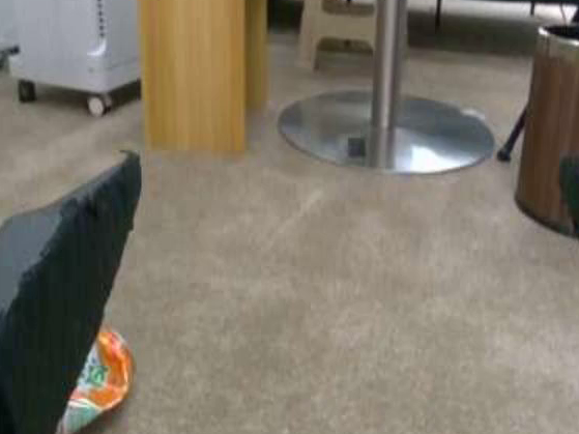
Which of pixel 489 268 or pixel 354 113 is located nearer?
pixel 489 268

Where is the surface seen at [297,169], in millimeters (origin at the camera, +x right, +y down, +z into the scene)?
(19, -83, 1152)

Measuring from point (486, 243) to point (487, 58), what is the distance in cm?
140.6

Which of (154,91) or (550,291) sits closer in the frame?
(550,291)

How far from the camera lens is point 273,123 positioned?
1382 millimetres

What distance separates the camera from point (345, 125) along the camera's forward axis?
1357 millimetres

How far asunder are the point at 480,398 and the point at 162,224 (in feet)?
1.865

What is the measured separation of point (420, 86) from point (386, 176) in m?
0.741

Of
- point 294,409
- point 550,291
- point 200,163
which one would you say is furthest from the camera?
point 200,163

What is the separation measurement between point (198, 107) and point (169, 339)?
1.904ft

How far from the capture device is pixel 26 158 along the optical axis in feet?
3.869

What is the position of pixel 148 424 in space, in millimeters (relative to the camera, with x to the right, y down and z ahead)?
(-152, 167, 558)

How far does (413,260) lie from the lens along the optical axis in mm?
882

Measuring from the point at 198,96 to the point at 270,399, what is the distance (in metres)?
0.672

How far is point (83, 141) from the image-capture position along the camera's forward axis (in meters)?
1.279

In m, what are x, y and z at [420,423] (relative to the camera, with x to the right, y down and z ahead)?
(0.159, 0.188, 0.616)

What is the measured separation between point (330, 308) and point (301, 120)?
68.4 centimetres

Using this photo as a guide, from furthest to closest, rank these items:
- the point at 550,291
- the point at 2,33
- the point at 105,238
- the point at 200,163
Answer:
the point at 2,33
the point at 200,163
the point at 550,291
the point at 105,238

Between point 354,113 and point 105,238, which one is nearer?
point 105,238

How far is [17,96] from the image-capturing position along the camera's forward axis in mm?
1523

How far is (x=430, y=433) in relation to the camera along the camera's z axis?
0.607 m

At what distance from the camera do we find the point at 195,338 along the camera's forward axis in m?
0.671

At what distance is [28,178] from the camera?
1.103 meters
